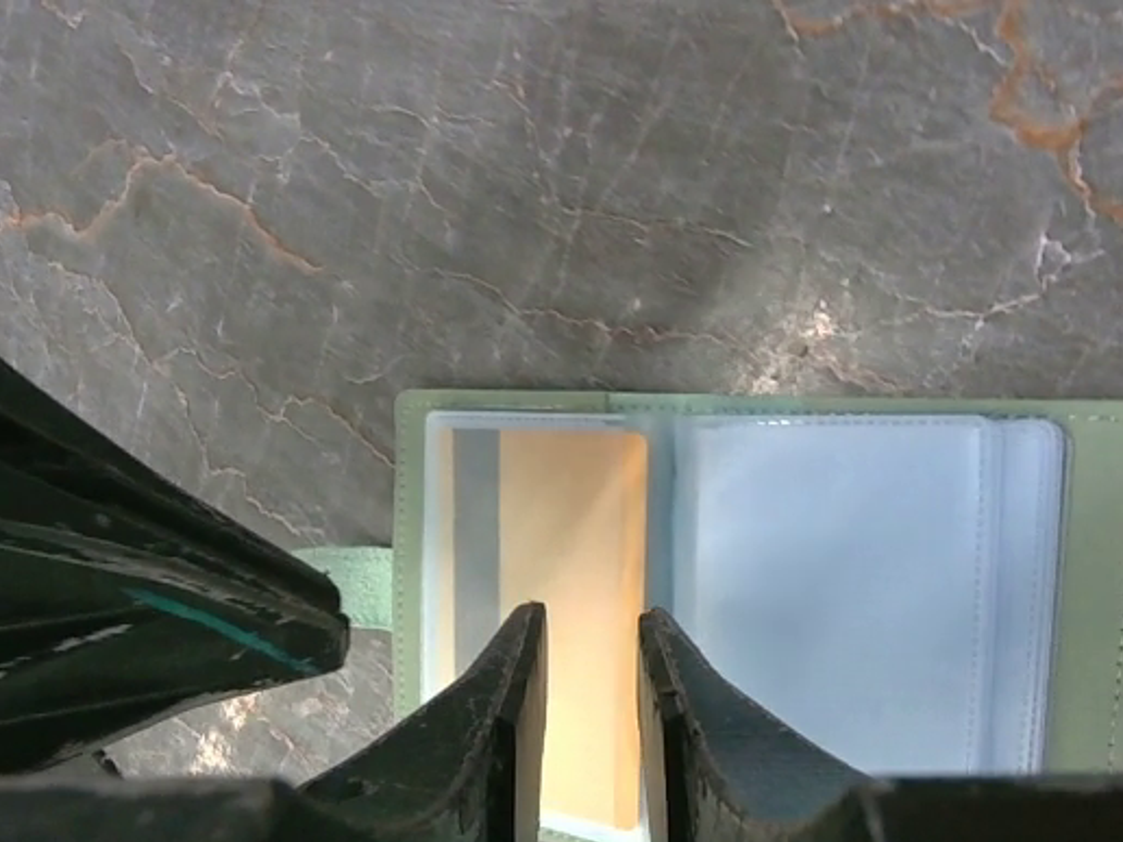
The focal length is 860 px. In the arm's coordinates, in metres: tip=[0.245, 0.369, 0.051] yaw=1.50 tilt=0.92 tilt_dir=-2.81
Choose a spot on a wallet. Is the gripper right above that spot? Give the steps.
Wallet: at (917, 575)
Spot straight below the gripper: (654, 602)
Gap right in the image ≈ 0.051 m
Gap up in the image ≈ 0.008 m
Image right, in the arm's axes = (cos(yaw), sin(yaw)) = (cos(1.50), sin(1.50)) = (0.071, 0.997)
Image up, in the arm's axes = (-sin(yaw), cos(yaw)) = (-0.997, 0.071)
Move = gap right * image right + gap up * image up = 0.051 * (0.071, 0.997) + 0.008 * (-0.997, 0.071) = (-0.004, 0.051) m
Target = tip + move = (0.245, 0.369) + (-0.004, 0.051) = (0.241, 0.420) m
Length of the move = sqrt((-0.004)^2 + 0.051^2) = 0.051 m
Lined up (within 0.02 m)? 0.051 >= 0.02, so no
